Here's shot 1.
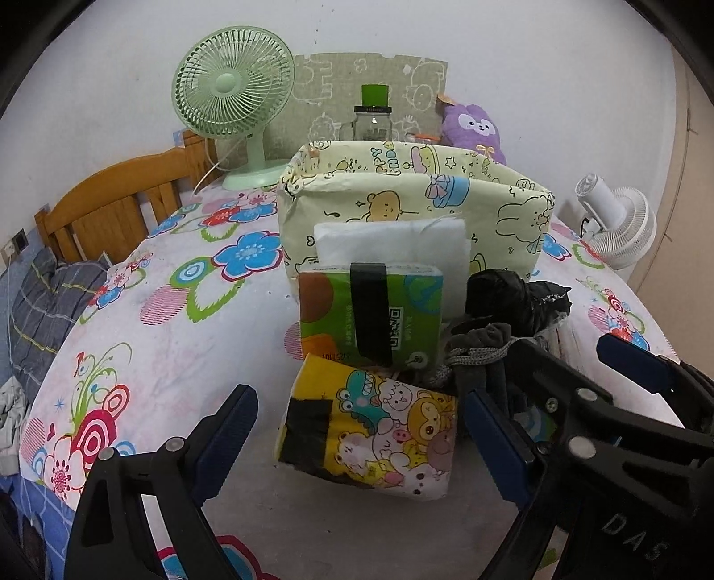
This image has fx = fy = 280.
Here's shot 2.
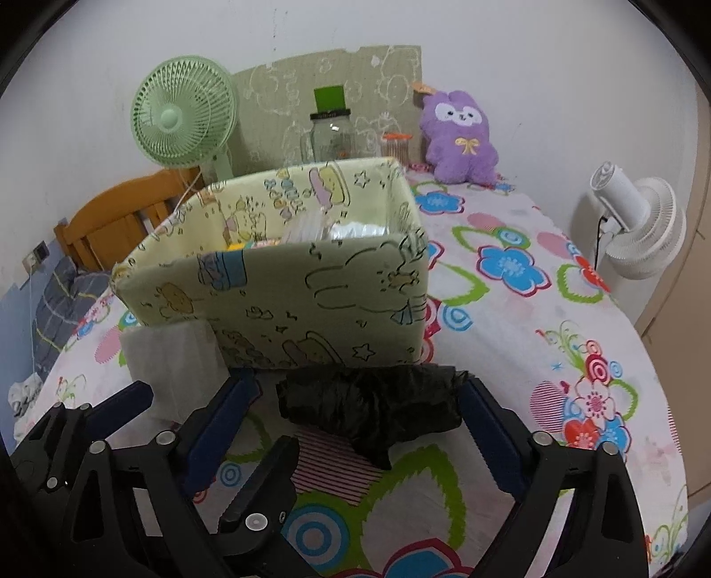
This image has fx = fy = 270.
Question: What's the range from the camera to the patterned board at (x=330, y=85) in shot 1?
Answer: 45.9 centimetres

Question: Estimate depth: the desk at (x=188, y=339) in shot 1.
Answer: 18.0 centimetres

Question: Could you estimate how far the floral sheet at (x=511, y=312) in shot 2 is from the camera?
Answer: 19.8 centimetres

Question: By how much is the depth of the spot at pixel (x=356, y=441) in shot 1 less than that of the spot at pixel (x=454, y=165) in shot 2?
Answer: 30.0 centimetres

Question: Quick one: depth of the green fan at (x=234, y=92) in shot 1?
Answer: 28.9 centimetres

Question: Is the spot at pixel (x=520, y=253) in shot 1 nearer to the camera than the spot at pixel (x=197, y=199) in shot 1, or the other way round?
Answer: the spot at pixel (x=520, y=253) in shot 1

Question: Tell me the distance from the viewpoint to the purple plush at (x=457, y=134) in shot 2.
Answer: 38.3 centimetres

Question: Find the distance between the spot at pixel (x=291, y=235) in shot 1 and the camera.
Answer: 15.9 centimetres

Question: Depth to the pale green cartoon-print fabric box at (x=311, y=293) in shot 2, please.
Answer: 12.8 centimetres

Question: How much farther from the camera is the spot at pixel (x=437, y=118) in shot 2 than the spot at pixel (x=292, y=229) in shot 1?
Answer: 24.0 centimetres

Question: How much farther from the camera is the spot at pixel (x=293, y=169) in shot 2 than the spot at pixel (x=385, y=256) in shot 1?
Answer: 7.7 centimetres

